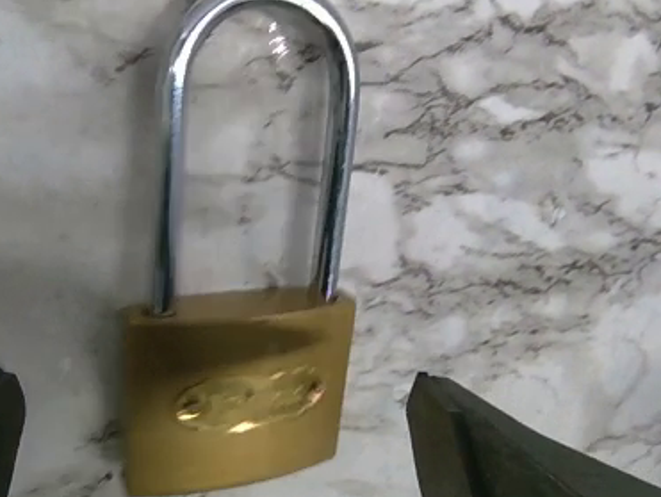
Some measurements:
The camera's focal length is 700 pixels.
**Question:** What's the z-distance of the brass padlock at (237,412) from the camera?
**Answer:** About 15.8 centimeters from the camera.

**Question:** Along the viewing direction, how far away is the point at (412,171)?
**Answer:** 18.4 centimeters or so.

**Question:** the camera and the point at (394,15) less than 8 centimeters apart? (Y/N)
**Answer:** N

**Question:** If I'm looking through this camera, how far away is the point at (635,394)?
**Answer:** Estimated at 26.7 centimeters.

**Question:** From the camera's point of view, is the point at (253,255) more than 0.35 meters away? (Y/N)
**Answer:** N

